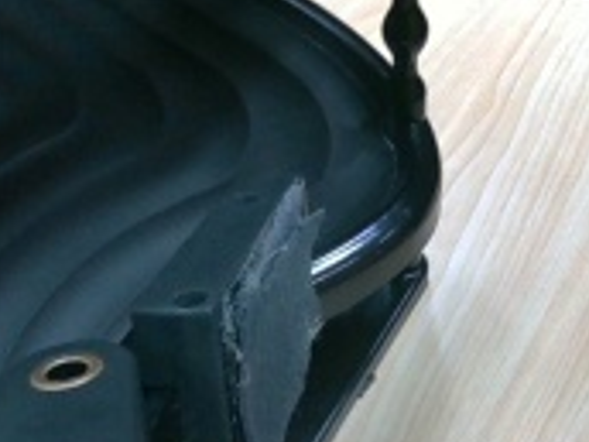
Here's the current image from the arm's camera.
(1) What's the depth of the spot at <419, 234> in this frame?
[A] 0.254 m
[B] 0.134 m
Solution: [A] 0.254 m
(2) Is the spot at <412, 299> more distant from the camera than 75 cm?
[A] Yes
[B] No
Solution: [B] No
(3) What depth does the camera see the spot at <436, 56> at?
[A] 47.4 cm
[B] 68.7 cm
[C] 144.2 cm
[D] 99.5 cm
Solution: [A] 47.4 cm
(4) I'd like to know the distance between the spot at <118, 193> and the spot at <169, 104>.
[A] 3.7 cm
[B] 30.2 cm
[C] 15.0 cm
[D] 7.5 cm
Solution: [A] 3.7 cm
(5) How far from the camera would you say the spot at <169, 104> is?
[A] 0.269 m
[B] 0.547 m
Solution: [A] 0.269 m
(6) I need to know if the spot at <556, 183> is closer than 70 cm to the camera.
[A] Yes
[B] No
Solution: [A] Yes
